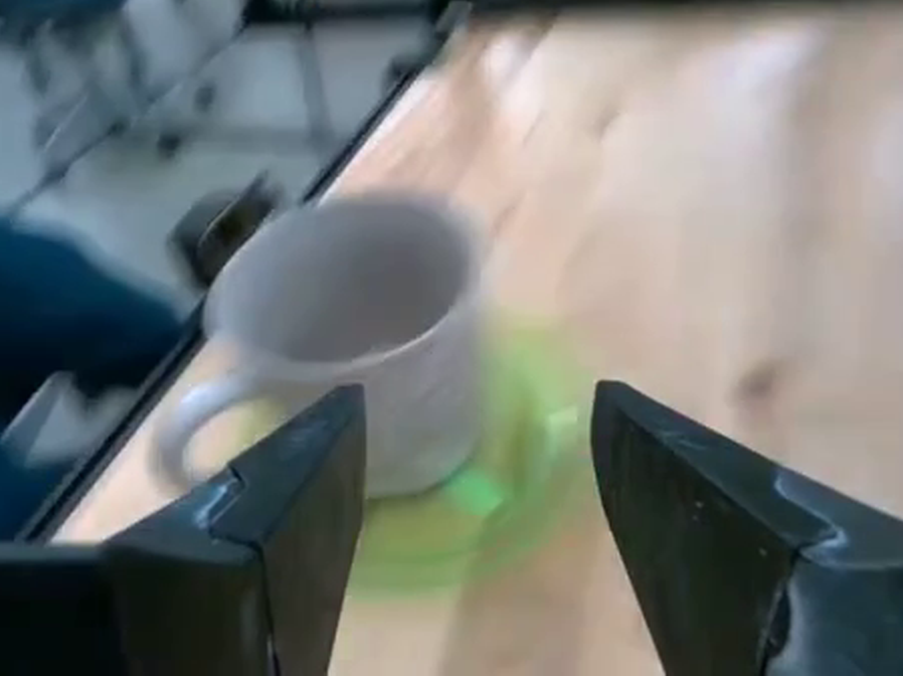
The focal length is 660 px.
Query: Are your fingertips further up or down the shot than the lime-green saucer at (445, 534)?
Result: up
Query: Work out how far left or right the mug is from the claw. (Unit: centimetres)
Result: left by 4.2
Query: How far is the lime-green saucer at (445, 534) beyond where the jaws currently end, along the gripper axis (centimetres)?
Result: 12.1
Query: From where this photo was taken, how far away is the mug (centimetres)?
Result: 29.7
